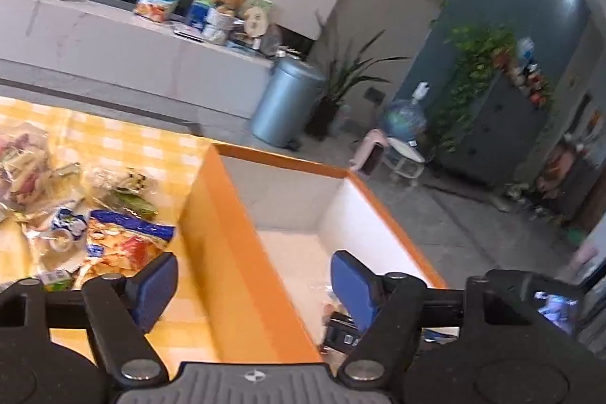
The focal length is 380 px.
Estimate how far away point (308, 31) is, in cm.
203.3
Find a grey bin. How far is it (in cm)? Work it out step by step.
Location: (290, 98)
Edge pixels: (263, 93), (311, 113)
Size in the image = √((311 - 263)² + (113 - 93)²) = 52 px
True size ≈ 24.3 cm
Depth = focal length × true size / size in the image = 380 × 24.3 / 52 = 177.6 cm
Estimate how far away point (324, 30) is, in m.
2.067
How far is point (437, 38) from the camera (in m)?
2.288
